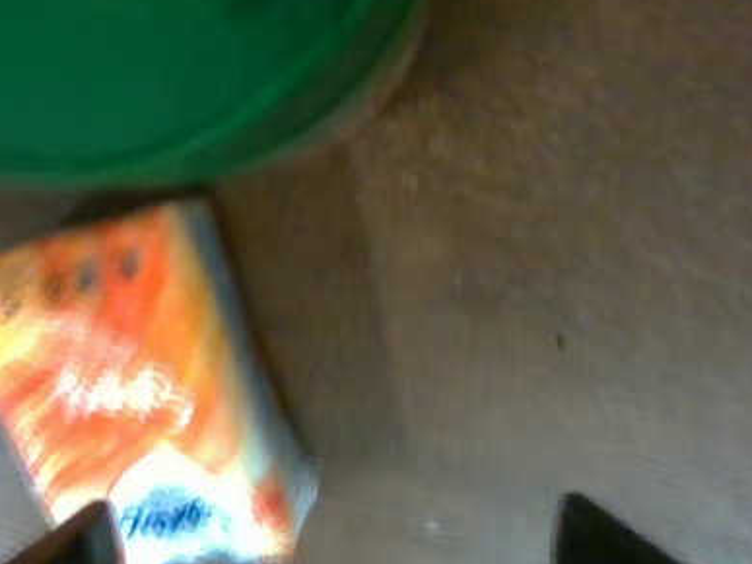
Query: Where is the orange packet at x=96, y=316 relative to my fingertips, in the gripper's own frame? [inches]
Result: The gripper should go 1.7in to the left, 0.8in up and 1.3in forward.
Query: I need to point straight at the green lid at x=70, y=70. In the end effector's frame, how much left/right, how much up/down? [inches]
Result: The sideways and vertical offset from the gripper's axis to the green lid at x=70, y=70 is 2.2in to the left and 2.3in up.
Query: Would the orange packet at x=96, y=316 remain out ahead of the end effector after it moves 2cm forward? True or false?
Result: true
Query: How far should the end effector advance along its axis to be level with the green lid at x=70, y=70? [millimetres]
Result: The green lid at x=70, y=70: 68mm.
